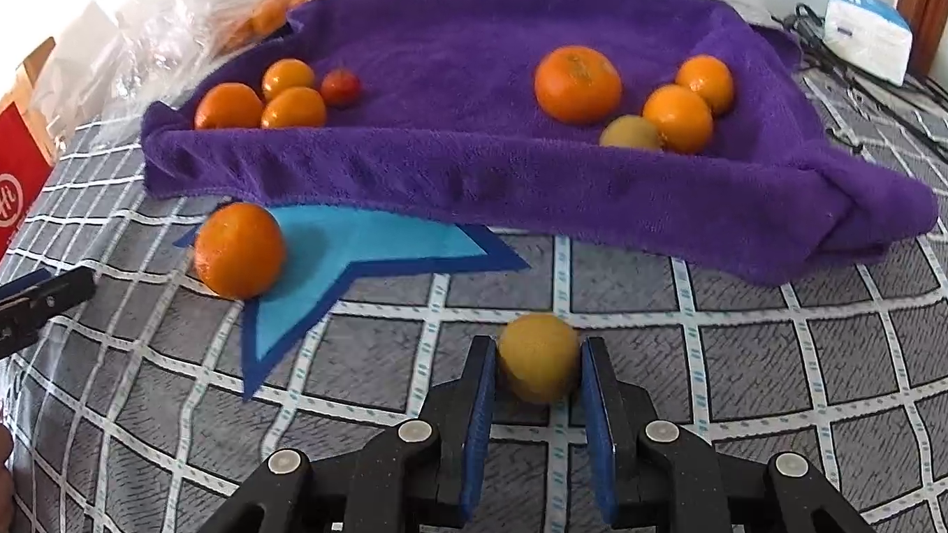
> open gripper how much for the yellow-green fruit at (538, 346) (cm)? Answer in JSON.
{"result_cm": 2.1}
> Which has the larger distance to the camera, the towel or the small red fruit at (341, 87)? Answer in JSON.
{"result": "small red fruit"}
